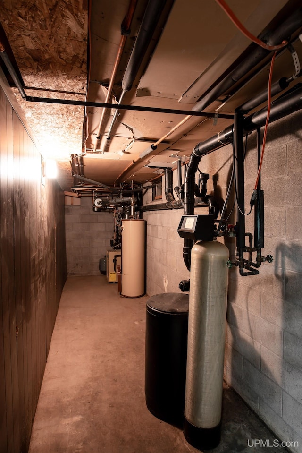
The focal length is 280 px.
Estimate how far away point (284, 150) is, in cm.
221.5
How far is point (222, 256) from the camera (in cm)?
222.5
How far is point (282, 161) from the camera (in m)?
2.23
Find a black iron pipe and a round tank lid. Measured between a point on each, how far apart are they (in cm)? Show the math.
Black iron pipe: at (128, 107), depth ≈ 200.8 cm
Round tank lid: at (169, 302), depth ≈ 266.7 cm
Gap in the image plane ≈ 160.1 cm
Depth gap = 266.7 − 200.8 = 65.9 cm
Distance = √(gap in the image plane² + depth gap²) = √(160.1² + 65.9²) = 173.1 cm
